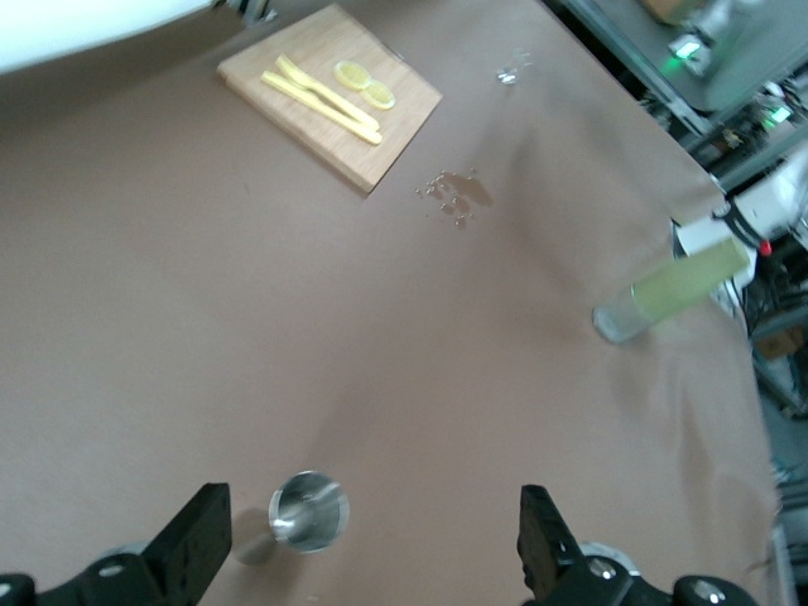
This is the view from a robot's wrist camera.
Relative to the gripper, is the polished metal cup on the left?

Yes.

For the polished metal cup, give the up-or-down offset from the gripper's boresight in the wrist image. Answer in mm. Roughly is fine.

A correction of 83 mm down.

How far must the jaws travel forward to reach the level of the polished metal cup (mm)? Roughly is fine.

154 mm in the pointing direction.

